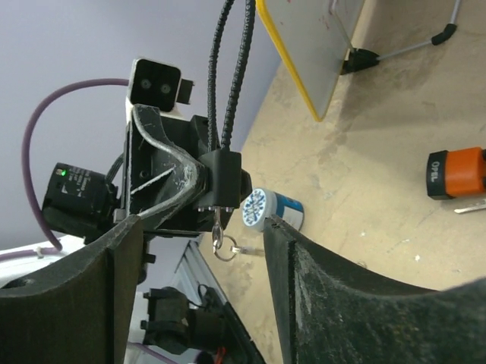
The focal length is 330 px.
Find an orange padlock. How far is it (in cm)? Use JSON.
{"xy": [459, 178], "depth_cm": 29.0}
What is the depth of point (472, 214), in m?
0.290
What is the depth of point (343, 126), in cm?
47.8
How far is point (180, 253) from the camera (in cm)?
84.9
